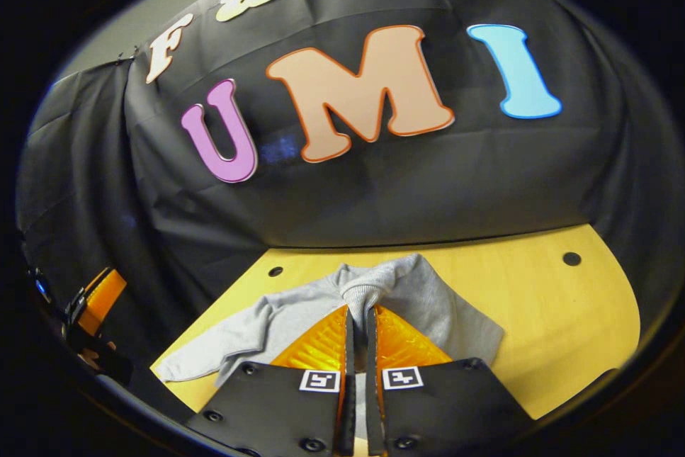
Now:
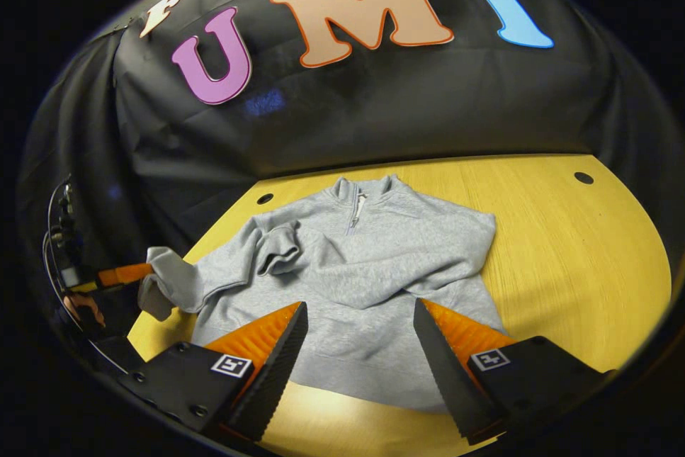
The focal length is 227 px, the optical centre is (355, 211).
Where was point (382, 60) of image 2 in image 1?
[382, 150]
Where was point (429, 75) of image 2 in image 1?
[426, 168]
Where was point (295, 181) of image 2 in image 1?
[303, 257]
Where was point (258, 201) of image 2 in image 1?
[270, 273]
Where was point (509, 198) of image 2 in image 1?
[491, 290]
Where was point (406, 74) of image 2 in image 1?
[403, 167]
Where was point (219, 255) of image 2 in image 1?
[235, 322]
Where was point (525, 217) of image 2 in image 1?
[500, 312]
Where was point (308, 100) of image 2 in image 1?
[312, 190]
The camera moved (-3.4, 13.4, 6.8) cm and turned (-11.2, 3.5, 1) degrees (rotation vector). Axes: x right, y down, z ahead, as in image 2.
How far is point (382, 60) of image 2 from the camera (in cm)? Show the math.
Same point in image 1: (382, 150)
Lens distortion: too large to triangulate
Estimated depth ≈ 39.4 cm
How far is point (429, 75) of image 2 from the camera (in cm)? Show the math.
Same point in image 1: (426, 168)
Lens distortion: too large to triangulate
Estimated depth ≈ 39.8 cm
